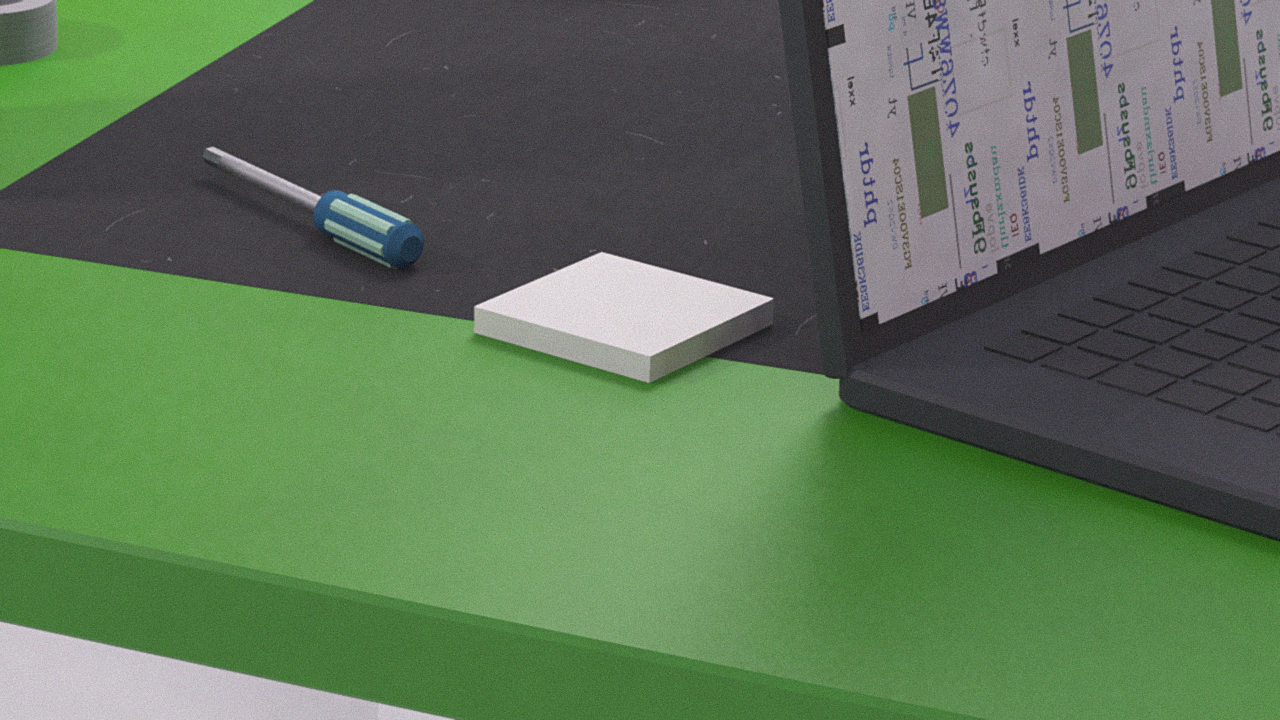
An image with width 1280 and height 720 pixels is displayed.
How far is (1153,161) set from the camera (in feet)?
4.012

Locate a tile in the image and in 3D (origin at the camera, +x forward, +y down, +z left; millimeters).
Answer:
(624, 316), at (1152, -13, 4)

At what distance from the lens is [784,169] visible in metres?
1.312

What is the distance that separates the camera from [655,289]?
46.23 inches

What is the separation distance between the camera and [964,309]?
45.26 inches

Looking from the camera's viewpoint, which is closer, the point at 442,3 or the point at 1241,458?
the point at 1241,458

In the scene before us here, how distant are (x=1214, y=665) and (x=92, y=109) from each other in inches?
20.92

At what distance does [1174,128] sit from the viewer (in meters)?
1.231

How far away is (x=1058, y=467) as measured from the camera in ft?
3.508

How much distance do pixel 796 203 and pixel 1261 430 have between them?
24.7cm

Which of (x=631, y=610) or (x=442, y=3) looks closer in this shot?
(x=631, y=610)

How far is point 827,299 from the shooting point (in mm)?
1105

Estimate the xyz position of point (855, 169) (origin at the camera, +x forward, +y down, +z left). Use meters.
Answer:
(1.105, -0.053, -0.060)

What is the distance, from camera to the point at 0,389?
1.105 metres

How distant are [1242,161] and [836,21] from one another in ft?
0.721

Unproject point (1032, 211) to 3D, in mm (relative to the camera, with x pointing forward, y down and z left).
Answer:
(1173, -44, -116)

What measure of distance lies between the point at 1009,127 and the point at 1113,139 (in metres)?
0.056

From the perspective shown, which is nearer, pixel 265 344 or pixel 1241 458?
pixel 1241 458
